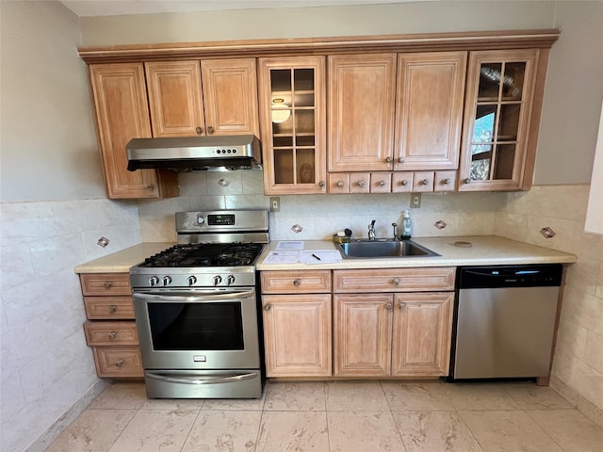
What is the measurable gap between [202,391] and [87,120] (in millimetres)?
1987

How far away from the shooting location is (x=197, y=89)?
69.3 inches

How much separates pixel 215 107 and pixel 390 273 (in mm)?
1602

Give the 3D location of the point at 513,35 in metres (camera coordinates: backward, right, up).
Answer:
(-1.62, 1.31, 1.19)

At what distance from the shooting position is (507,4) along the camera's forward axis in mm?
1702

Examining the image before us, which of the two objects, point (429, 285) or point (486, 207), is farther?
point (486, 207)

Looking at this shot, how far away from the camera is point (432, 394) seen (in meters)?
1.73

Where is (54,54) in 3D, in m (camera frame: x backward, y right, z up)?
(-1.58, -1.50, 1.04)

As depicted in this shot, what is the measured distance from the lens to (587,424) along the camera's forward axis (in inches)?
59.0

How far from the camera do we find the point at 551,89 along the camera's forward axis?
1663 mm

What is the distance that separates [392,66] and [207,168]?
57.2 inches

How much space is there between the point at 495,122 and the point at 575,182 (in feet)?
1.93

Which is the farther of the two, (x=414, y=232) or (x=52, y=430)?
(x=414, y=232)

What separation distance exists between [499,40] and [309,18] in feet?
4.02

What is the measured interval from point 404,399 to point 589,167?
1784mm

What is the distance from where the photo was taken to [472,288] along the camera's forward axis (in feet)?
5.31

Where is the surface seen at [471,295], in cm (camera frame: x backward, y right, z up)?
(-163, 106, -43)

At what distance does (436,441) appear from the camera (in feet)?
4.66

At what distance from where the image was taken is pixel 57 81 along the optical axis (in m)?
1.58

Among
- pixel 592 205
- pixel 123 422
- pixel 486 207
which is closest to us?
pixel 592 205

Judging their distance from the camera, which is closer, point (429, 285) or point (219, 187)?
point (429, 285)

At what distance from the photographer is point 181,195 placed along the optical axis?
2.22 meters

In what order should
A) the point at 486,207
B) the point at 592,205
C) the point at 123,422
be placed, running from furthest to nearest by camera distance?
the point at 486,207 → the point at 123,422 → the point at 592,205
